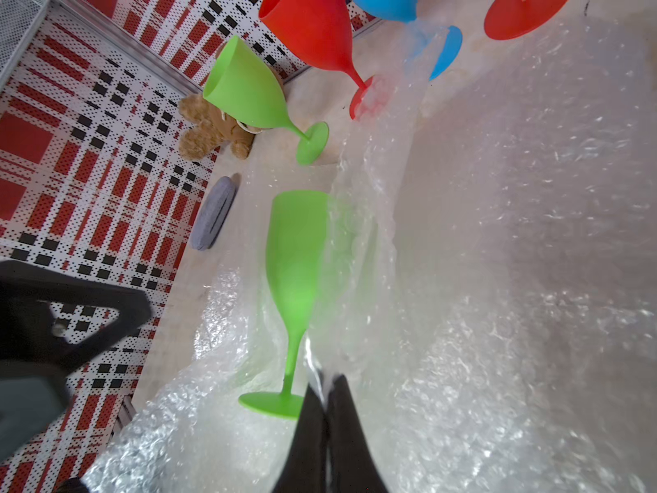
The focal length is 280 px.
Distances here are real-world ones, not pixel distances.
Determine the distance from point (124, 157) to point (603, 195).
83.7 centimeters
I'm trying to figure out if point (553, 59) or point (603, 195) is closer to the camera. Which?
point (603, 195)
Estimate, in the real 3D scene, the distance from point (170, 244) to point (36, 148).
30.6 centimeters
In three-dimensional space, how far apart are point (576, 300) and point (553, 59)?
19.8 centimeters
